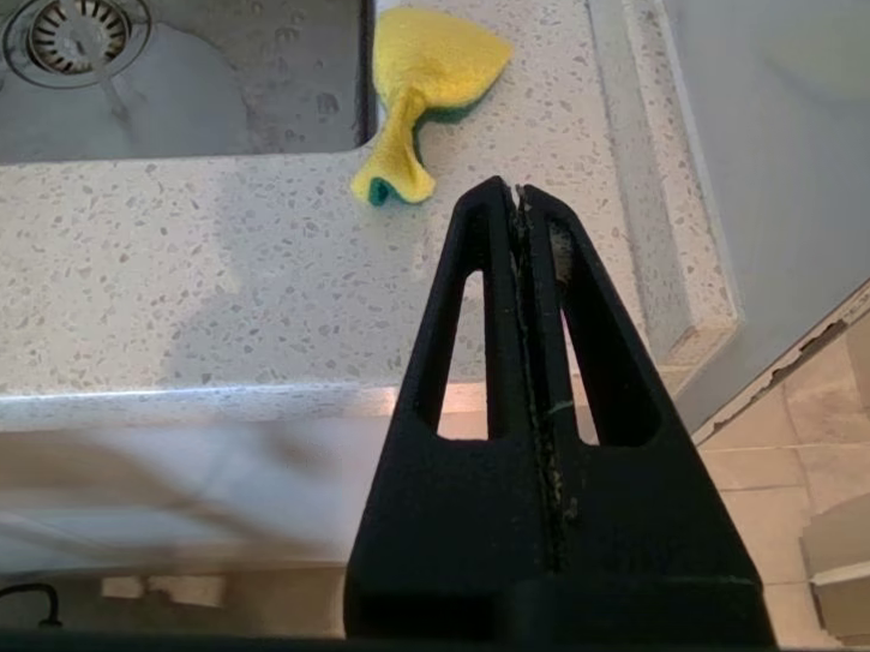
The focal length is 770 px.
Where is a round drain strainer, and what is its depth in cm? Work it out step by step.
Pixel: (46, 57)
Opposite edges: (5, 55), (148, 16)
Span in pixels = sqrt((148 - 5)^2 + (55 - 16)^2) = 148 px
Actual span: about 11.5 cm
Depth = focal length * actual span / span in pixels = 770 * 11.5 / 148 = 59.8 cm
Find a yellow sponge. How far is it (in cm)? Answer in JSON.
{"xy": [441, 57], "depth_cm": 29.7}
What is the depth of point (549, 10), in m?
0.334
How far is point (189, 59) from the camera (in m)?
0.611
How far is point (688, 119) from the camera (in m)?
0.251
